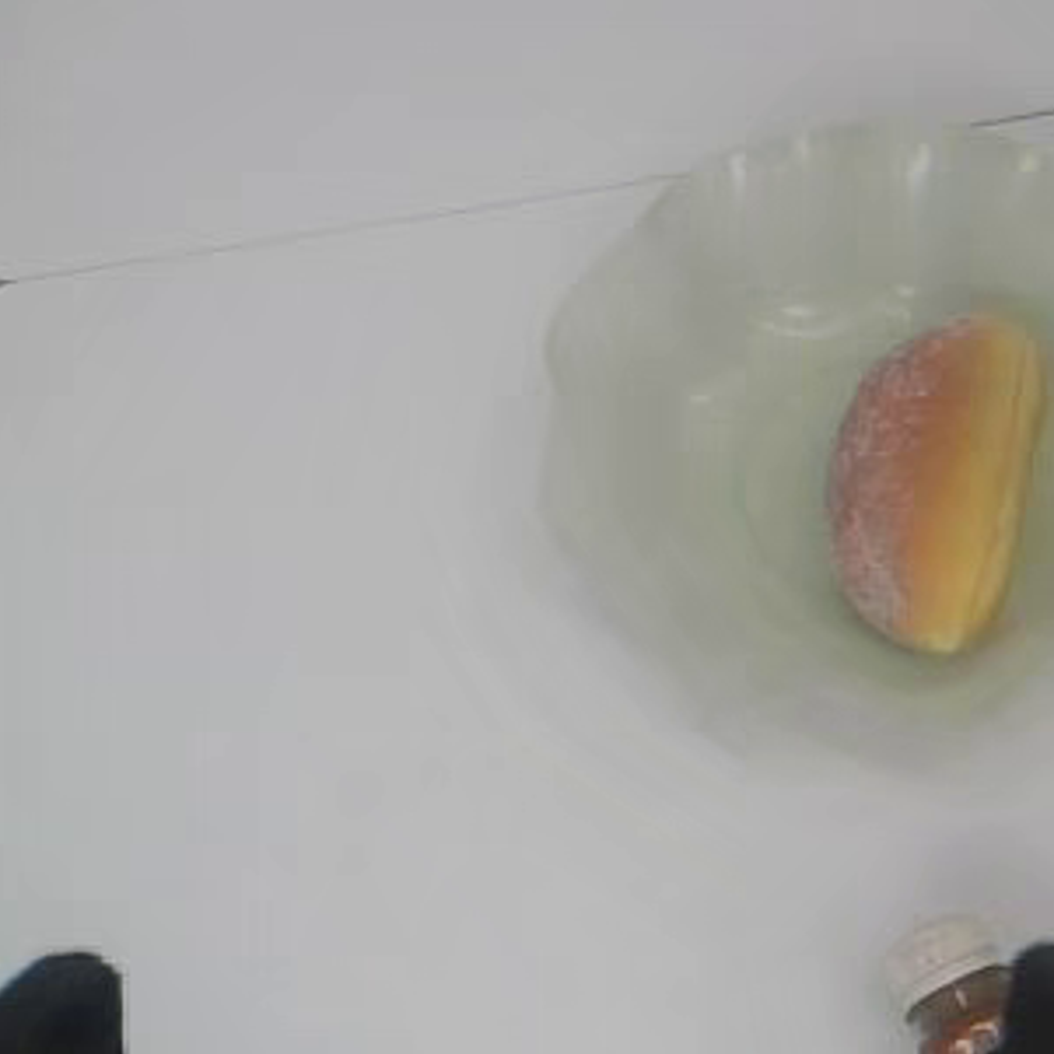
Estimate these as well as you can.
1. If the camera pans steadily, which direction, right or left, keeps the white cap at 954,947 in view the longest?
right
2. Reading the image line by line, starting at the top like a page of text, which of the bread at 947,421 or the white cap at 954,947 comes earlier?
the bread
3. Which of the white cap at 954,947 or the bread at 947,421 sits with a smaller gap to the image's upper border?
the bread
